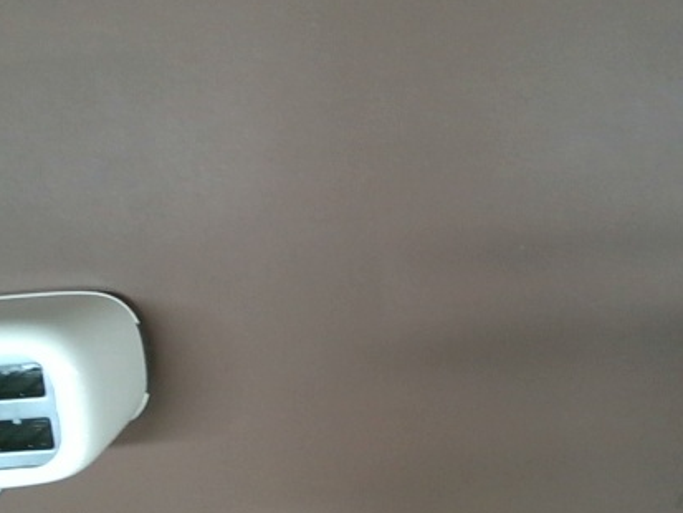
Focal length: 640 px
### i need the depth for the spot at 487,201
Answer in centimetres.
It's 61.6 centimetres away.

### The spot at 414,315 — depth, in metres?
0.623 metres, roughly.

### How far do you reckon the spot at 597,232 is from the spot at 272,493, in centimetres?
Somewhere around 41.1 centimetres.

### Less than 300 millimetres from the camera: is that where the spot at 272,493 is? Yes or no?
no

